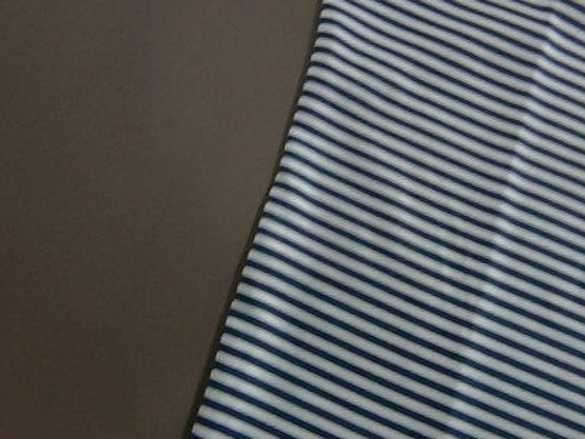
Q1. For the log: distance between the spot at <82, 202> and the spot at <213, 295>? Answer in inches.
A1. Somewhere around 2.3 in.

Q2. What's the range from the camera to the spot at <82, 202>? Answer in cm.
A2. 25.2 cm from the camera.

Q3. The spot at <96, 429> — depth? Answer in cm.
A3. Its depth is about 23.6 cm.

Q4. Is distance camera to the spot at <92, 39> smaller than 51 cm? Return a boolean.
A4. True

